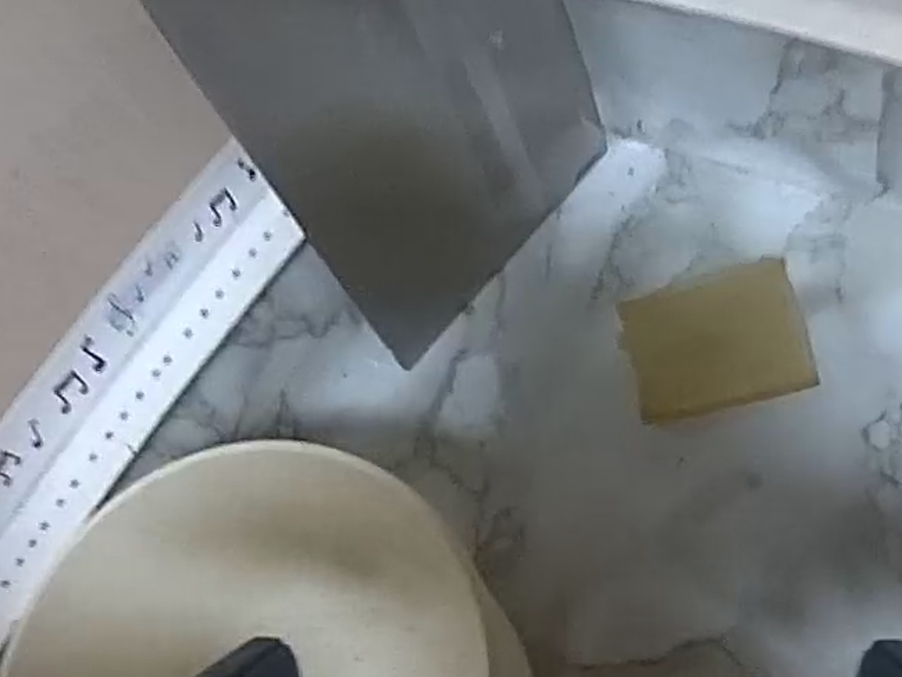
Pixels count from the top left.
Does the small yellowish block fit in 100 mm of space side to side? Format: JSON
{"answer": true}
Give the depth of the small yellowish block relative to the camera. Give it in mm. Format: JSON
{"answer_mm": 246}
